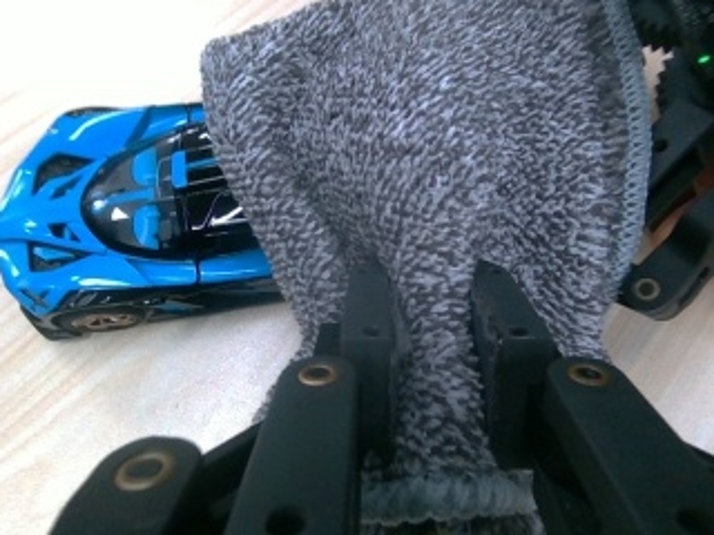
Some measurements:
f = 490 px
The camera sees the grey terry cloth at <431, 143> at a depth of 9.8 cm.
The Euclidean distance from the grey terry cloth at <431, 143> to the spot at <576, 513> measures 6.9 cm.
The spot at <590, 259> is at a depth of 9.3 cm.
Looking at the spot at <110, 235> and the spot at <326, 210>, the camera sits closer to the spot at <326, 210>.
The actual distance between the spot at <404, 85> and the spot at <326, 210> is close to 3.2 cm.
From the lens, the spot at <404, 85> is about 10.5 cm away.
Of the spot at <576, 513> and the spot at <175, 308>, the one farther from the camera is the spot at <175, 308>.
